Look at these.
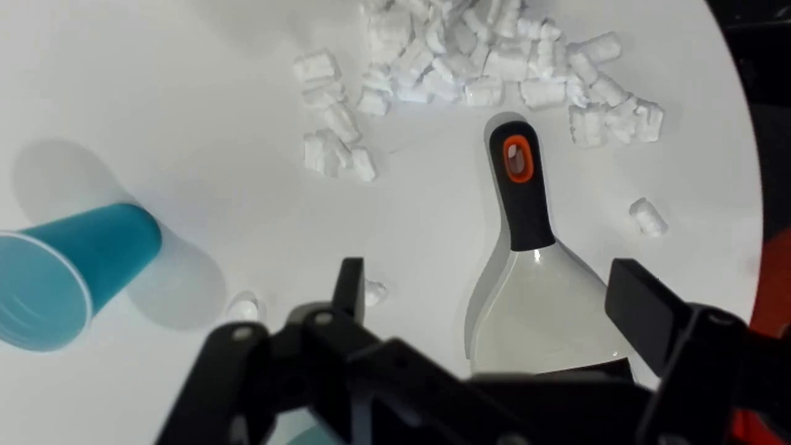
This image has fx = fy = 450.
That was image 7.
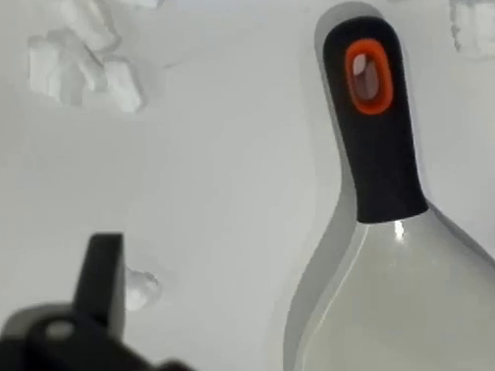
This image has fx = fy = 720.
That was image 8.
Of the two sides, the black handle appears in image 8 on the right.
